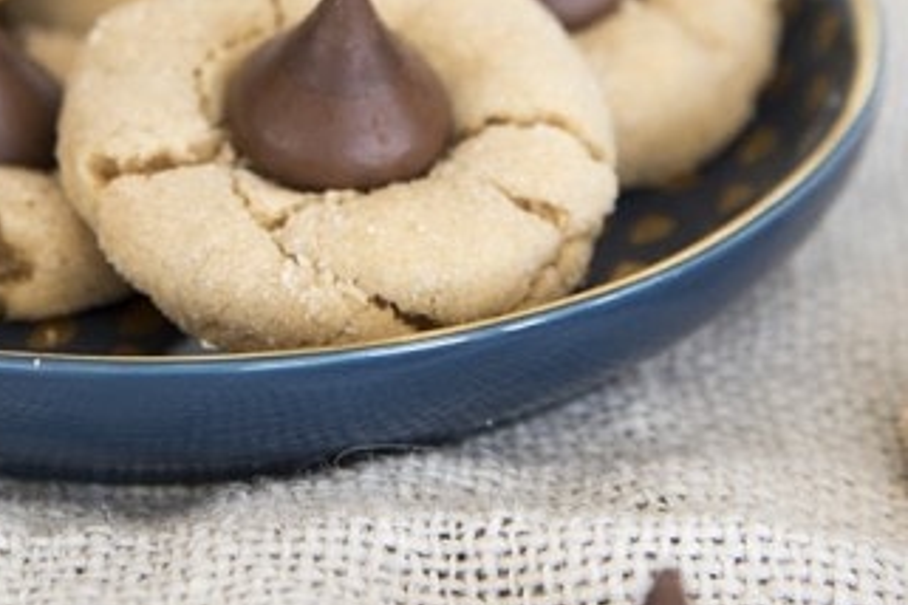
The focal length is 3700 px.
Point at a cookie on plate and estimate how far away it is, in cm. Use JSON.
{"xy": [338, 148], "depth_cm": 36.8}
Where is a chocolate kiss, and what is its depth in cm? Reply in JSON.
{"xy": [338, 100], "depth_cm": 36.8}
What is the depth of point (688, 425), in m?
0.39
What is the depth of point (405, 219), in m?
0.36
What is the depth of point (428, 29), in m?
0.39
